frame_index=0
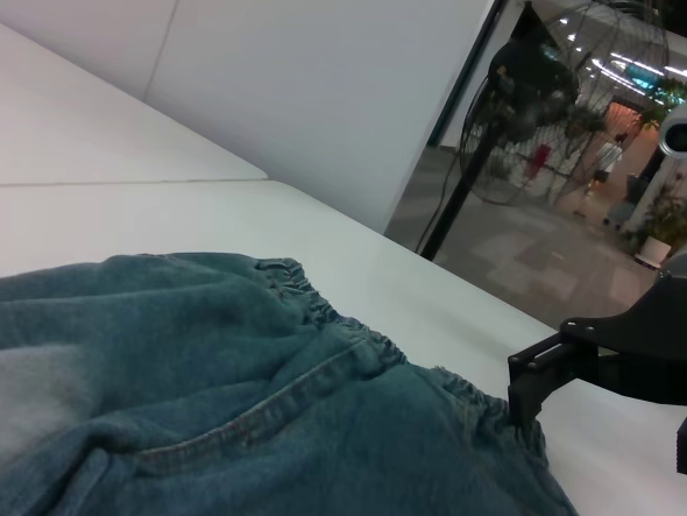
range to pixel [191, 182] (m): 0.70
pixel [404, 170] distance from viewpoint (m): 0.86
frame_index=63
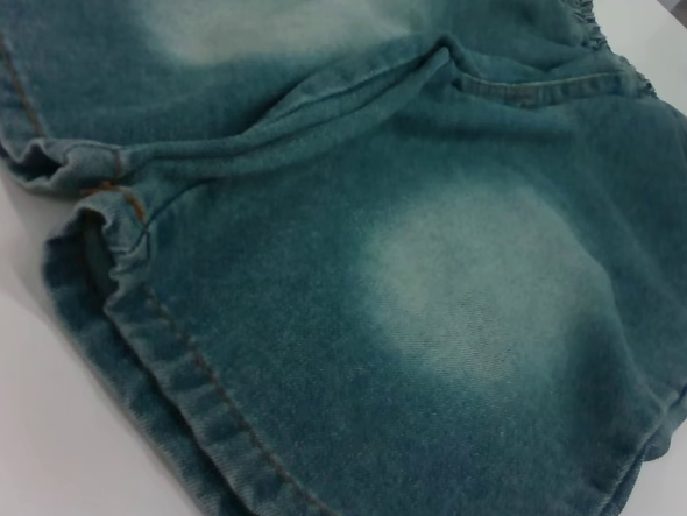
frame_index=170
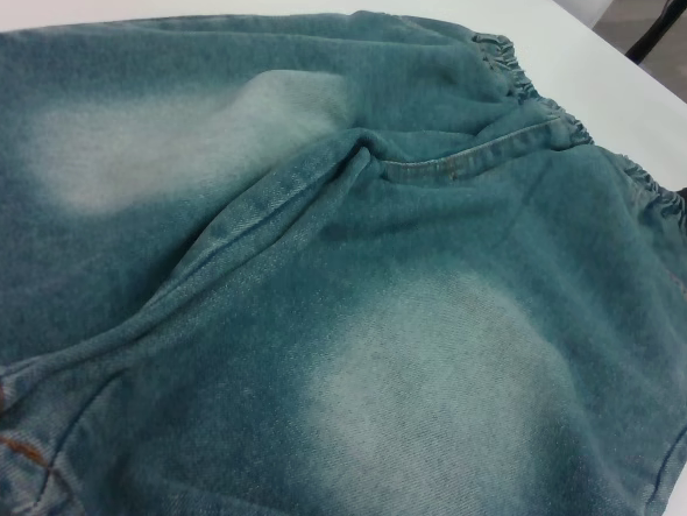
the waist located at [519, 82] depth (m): 0.54
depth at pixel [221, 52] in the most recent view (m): 0.38
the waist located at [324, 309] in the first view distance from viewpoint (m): 0.49
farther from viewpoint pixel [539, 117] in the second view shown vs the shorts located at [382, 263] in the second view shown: pixel [539, 117] in the second view shown
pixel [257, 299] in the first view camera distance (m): 0.42
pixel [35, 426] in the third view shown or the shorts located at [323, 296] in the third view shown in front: pixel [35, 426] in the third view shown
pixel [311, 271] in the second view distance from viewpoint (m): 0.26
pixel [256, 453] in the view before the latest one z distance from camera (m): 0.20
